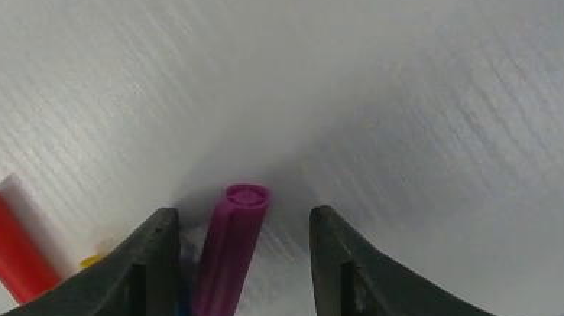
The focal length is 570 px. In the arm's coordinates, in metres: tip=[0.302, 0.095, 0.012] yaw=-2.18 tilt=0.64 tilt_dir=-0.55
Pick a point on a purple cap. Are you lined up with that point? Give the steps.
Purple cap: pixel (227, 267)
Spot straight below the gripper: (243, 219)
Offset right in the image ≈ -0.004 m
Offset up in the image ≈ -0.010 m
Image right, in the arm's axes = (cos(yaw), sin(yaw)) = (cos(-2.18), sin(-2.18)) = (-0.572, -0.820)
Image up, in the arm's axes = (-sin(yaw), cos(yaw)) = (0.820, -0.572)
Move = offset right × image right + offset up × image up = -0.004 × (-0.572, -0.820) + (-0.010) × (0.820, -0.572) = (-0.006, 0.009) m
Target = tip + move = (0.302, 0.095) + (-0.006, 0.009) = (0.296, 0.104) m
Length of the move = √((-0.006)² + 0.009²) = 0.011 m
Lined up (within 0.02 m)? 0.011 < 0.02, so yes
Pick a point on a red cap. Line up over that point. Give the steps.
Red cap: pixel (6, 247)
Spot straight below the gripper: (243, 219)
Offset right in the image ≈ -0.061 m
Offset up in the image ≈ -0.006 m
Image right, in the arm's axes = (cos(yaw), sin(yaw)) = (cos(-2.18), sin(-2.18)) = (-0.572, -0.820)
Image up, in the arm's axes = (-sin(yaw), cos(yaw)) = (0.820, -0.572)
Move = offset right × image right + offset up × image up = -0.061 × (-0.572, -0.820) + (-0.006) × (0.820, -0.572) = (0.030, 0.053) m
Target = tip + move = (0.302, 0.095) + (0.030, 0.053) = (0.332, 0.148) m
Length of the move = √(0.030² + 0.053²) = 0.061 m
Lined up before moving (within 0.02 m)? 0.061 ≥ 0.02, so no
